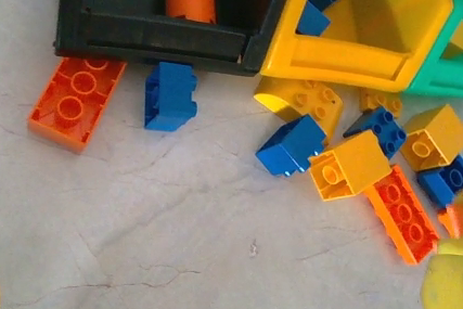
**Taking x as the pixel column, increasing rightward, which object would argmin over x return: the blue brick located at (170, 94) or the flat orange brick located at (78, 102)?**
The flat orange brick

**Swinging the camera left or right would put the yellow-orange bin located at (358, 64) farther from the centre of view. Which is it?**
Left

**Which way should the camera pan to push the yellow-orange bin located at (358, 64) further from the centre of the view, right or left?**
Left

**For a person standing where the camera is and facing the same way, which hand, left or right, is farther from the flat orange brick located at (78, 102)?**
Right

